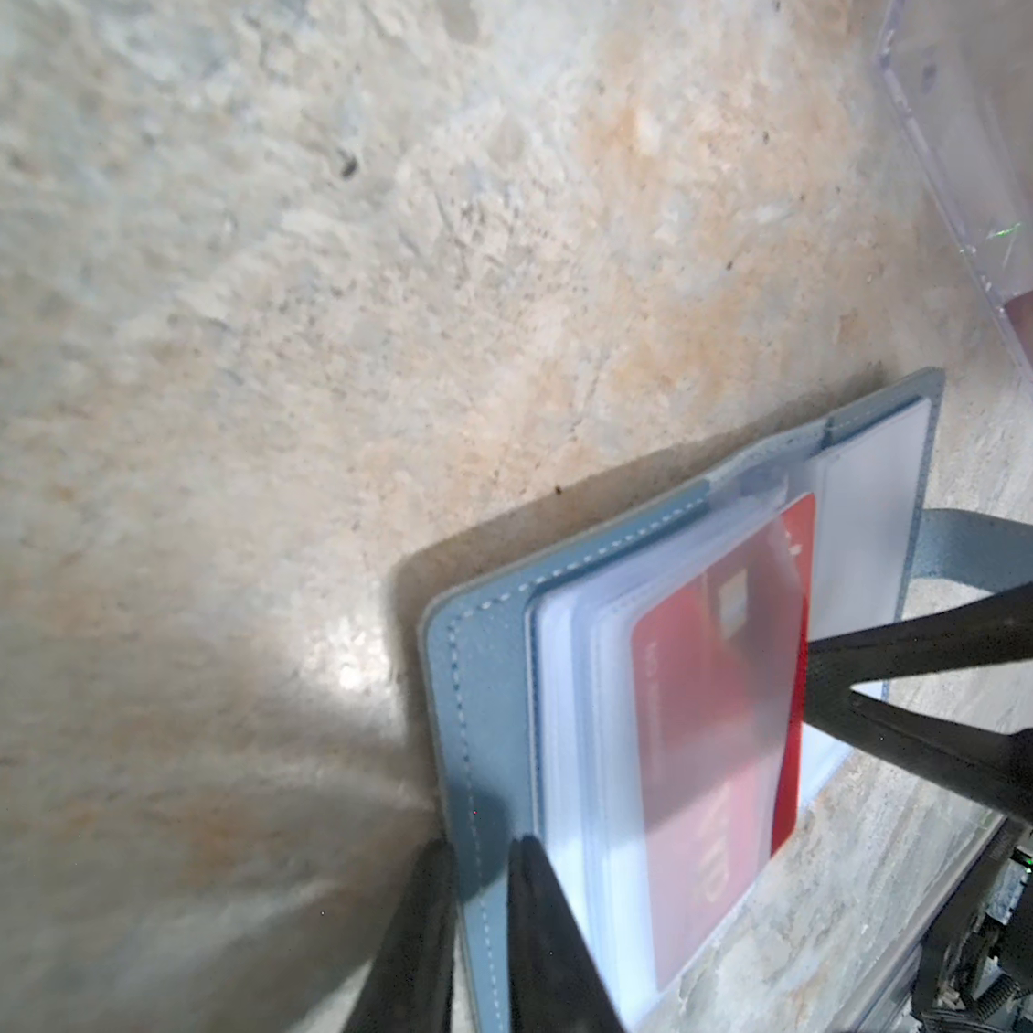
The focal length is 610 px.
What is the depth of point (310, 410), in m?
0.07
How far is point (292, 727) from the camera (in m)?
0.08
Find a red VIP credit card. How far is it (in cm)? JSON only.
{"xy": [720, 638], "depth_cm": 11.0}
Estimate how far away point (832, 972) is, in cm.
24.2
